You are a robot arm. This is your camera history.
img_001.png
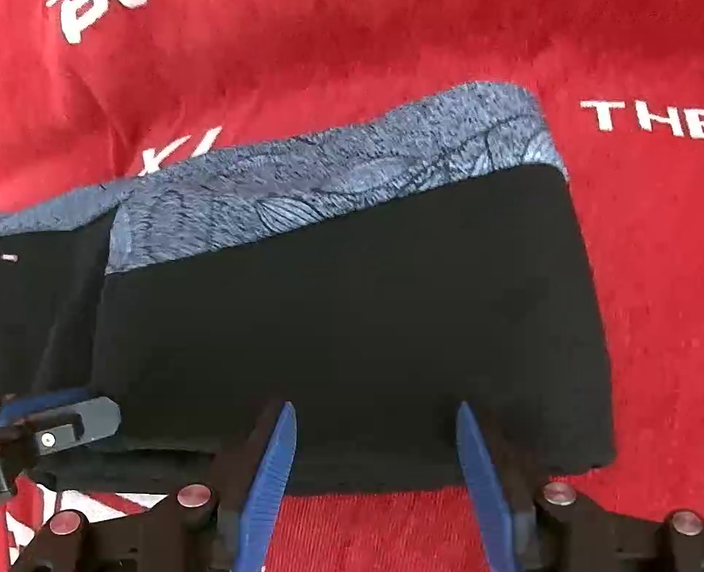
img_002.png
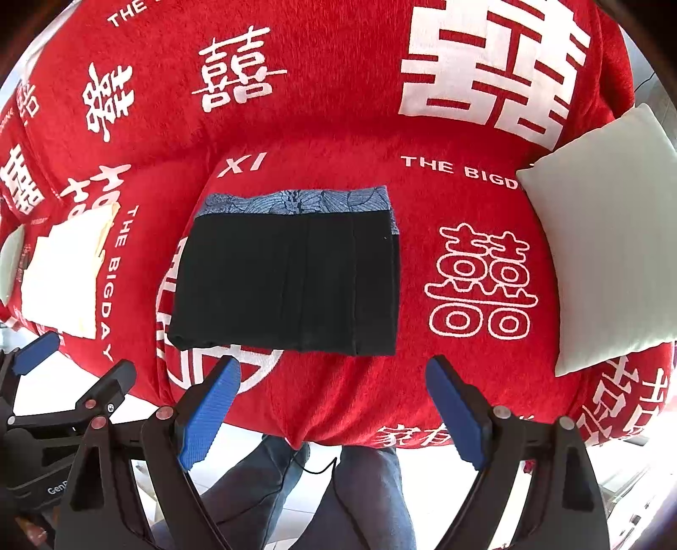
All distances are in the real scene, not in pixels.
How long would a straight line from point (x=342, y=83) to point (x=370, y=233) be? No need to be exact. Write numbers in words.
Twenty-five centimetres.
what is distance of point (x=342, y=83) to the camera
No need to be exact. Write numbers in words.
Thirty centimetres.
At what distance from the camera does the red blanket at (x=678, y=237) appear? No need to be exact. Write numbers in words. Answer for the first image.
Seventeen centimetres.
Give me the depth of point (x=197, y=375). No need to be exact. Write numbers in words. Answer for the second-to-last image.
Seventeen centimetres.
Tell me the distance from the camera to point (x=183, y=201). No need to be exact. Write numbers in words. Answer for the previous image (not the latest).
Twenty-two centimetres.
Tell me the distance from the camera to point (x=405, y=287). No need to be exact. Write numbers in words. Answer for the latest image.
Thirty-three centimetres.
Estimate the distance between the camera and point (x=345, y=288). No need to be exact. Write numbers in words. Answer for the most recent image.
Twenty-seven centimetres.
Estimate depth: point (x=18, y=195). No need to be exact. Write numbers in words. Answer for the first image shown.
Forty centimetres.
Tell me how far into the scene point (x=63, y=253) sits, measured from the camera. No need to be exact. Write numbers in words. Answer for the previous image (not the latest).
Twenty-nine centimetres.
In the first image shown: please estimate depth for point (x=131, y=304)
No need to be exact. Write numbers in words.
Twenty centimetres.
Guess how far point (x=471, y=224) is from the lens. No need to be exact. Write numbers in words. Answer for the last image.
Thirty-five centimetres.
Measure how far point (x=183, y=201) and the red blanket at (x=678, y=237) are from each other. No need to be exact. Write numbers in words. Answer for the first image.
Twenty-four centimetres.
